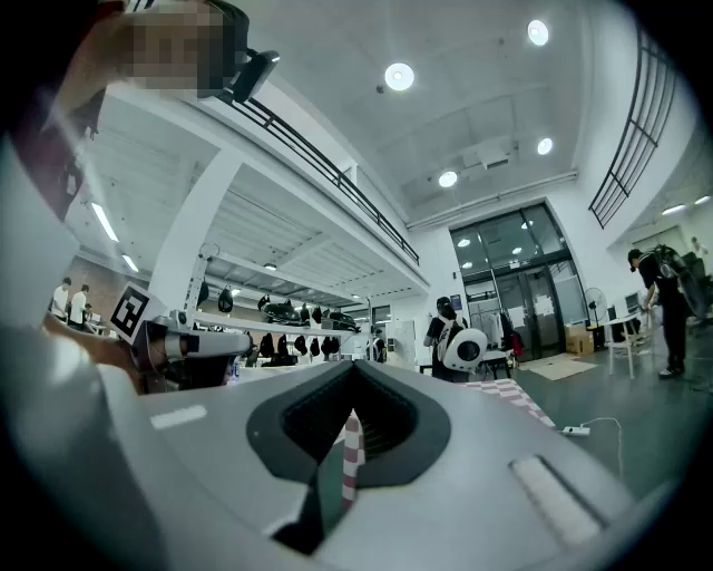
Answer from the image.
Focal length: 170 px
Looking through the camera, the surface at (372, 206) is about 3.37 m away.
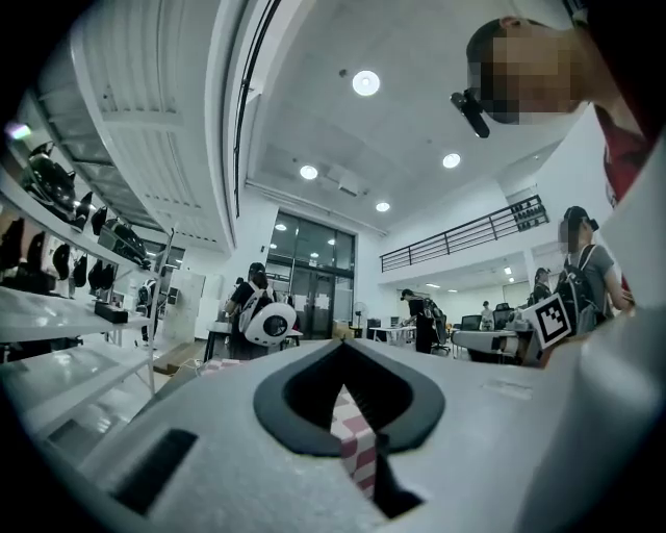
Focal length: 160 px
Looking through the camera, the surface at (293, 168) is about 4.66 m away.
